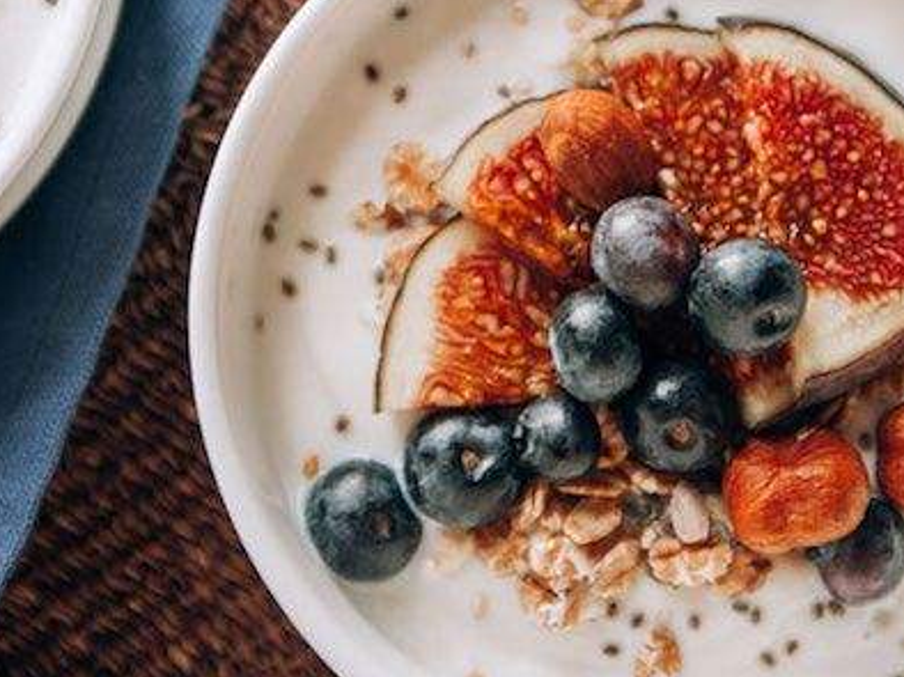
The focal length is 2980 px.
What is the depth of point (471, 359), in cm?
34.8
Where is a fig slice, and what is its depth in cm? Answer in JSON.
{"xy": [799, 193], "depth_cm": 35.0}
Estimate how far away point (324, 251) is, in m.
0.359
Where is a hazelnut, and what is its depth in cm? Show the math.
Location: (795, 492)
Opposite edges: (728, 506), (866, 476)
Apparent span = sqrt((866 - 728)^2 + (506 - 476)^2) = 141 px
True span: about 1.6 cm
Distance = focal length * true span / apparent span = 2980 * 1.6 / 141 = 33.8 cm
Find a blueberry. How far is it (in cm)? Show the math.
Location: (746, 297)
Opposite edges: (687, 290), (804, 304)
Apparent span = sqrt((804 - 687)^2 + (304 - 290)^2) = 118 px
True span: about 1.3 cm
Distance = focal length * true span / apparent span = 2980 * 1.3 / 118 = 32.8 cm
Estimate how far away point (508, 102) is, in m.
0.358
